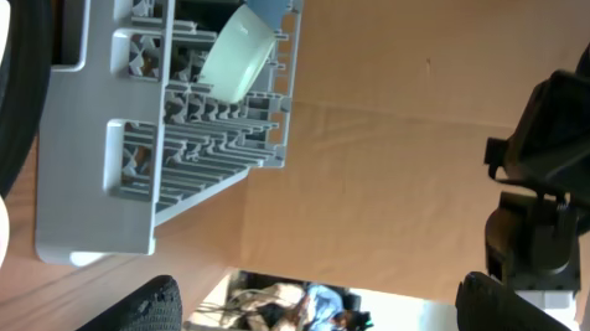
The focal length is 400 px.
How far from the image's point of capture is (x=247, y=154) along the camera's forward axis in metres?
0.709

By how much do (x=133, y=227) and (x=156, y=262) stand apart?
25.4 centimetres

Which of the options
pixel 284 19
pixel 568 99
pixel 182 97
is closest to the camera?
pixel 568 99

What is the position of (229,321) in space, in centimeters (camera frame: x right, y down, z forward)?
(-53.9, 131.0, 346.0)

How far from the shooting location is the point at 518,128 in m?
0.248

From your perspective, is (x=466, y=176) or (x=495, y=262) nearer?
(x=495, y=262)

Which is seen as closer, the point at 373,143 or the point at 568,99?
the point at 568,99

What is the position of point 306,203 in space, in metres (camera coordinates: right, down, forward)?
(0.029, 0.087, 0.924)

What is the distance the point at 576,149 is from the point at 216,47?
334mm

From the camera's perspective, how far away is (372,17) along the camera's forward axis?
0.858 m

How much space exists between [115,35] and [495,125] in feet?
2.527

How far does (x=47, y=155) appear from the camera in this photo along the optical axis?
336 mm

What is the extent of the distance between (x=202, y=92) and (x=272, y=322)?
3.313 m

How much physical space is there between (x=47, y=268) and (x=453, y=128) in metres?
0.761

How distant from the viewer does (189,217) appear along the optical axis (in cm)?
64.9

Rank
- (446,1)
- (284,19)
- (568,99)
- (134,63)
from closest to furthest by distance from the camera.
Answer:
1. (568,99)
2. (134,63)
3. (284,19)
4. (446,1)

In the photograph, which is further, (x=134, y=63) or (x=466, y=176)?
(x=466, y=176)

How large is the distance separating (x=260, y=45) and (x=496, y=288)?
39.7 centimetres

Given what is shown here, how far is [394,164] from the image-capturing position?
34.79 inches

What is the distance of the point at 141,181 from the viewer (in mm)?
346

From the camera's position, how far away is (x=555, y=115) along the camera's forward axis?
0.225m

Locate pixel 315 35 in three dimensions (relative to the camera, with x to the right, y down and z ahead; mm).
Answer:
(47, -288, 882)

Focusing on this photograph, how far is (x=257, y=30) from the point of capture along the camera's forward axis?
0.436 m
